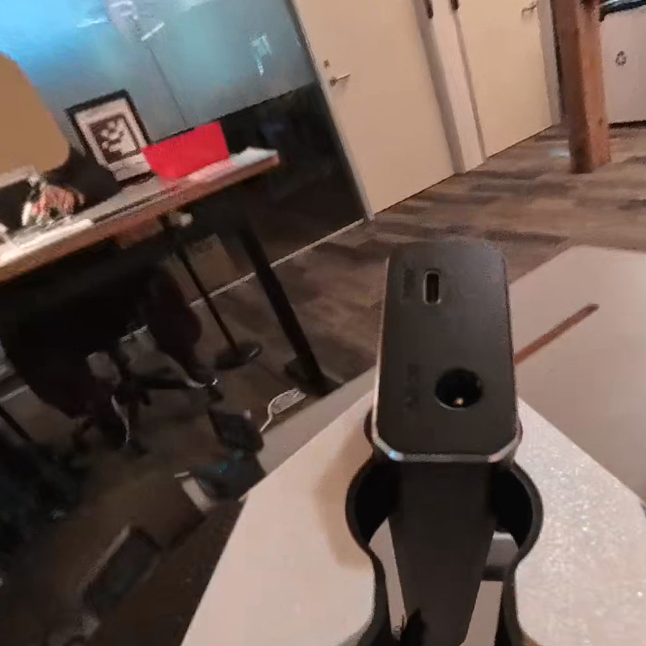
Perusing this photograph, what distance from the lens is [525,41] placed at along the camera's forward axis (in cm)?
481.7

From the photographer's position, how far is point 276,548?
0.270 ft

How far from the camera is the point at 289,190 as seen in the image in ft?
13.866

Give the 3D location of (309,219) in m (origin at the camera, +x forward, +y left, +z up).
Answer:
(4.318, 0.025, 0.674)

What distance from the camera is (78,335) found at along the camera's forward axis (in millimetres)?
1860

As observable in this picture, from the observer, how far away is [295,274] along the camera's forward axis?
386.2 centimetres

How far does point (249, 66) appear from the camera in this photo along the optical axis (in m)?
4.011

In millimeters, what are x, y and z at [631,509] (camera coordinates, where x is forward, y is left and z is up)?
(78, -53, -31)

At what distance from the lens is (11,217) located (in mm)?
1784

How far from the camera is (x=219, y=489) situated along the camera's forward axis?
22.09 inches

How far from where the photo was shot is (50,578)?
554 mm

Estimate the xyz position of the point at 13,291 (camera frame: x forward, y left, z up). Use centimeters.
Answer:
(163.4, 75.2, 3.7)
